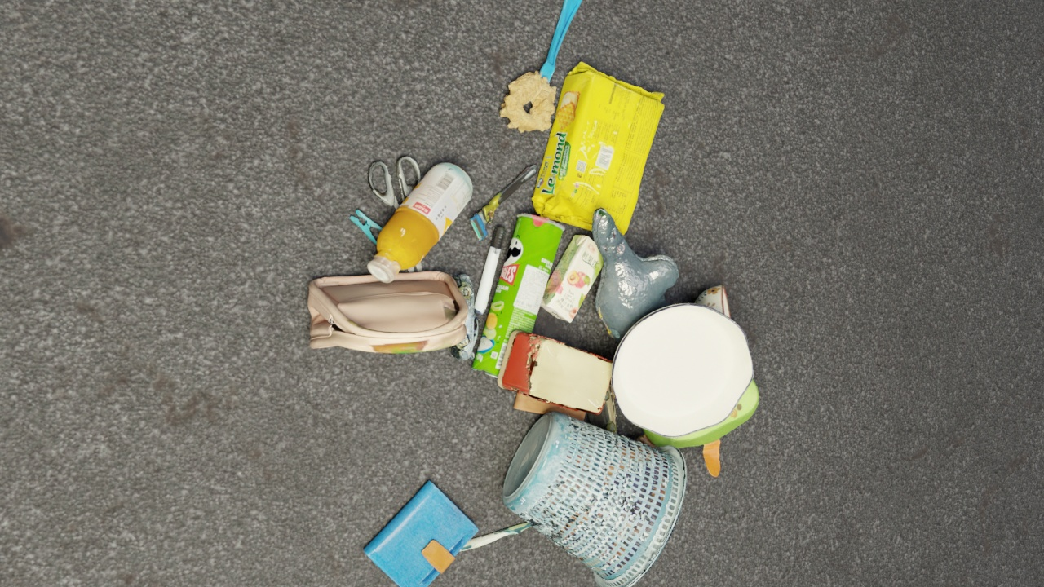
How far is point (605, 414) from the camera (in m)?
1.133
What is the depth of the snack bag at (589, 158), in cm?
111.5
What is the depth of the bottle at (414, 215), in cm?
98.4
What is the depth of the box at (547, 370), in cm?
104.5
